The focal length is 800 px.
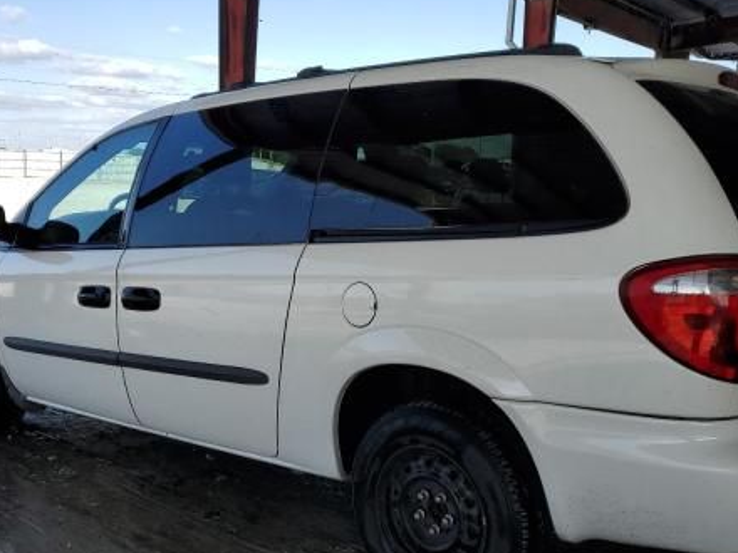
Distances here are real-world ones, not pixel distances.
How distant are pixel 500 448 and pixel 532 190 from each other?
2.54 ft

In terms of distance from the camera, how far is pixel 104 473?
3998 mm

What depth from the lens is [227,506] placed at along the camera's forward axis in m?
3.55

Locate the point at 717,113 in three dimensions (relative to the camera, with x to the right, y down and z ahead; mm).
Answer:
(1091, -513, 2453)

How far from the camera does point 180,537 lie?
326cm

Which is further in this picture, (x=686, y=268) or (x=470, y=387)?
(x=470, y=387)

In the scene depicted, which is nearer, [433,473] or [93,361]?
[433,473]

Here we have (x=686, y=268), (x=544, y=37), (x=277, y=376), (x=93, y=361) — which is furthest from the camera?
(x=544, y=37)

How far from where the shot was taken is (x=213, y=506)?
355cm

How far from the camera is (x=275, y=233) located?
9.74ft

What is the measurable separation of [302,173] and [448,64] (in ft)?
2.19

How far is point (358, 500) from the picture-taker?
2.73 meters

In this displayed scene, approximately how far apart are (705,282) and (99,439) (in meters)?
3.57

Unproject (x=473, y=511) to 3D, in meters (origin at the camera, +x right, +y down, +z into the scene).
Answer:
(0.33, 0.73, 2.44)

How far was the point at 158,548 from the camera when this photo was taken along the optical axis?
3.16 m

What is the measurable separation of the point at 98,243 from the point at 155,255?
494mm

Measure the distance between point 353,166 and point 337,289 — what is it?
0.45 m

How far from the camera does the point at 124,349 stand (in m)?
3.46

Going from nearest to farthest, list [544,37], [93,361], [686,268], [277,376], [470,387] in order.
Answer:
1. [686,268]
2. [470,387]
3. [277,376]
4. [93,361]
5. [544,37]

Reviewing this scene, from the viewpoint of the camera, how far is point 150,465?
411cm

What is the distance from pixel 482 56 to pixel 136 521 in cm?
235

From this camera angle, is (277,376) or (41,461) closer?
(277,376)

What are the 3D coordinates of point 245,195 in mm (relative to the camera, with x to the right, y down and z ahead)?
(-475, -314, 3148)
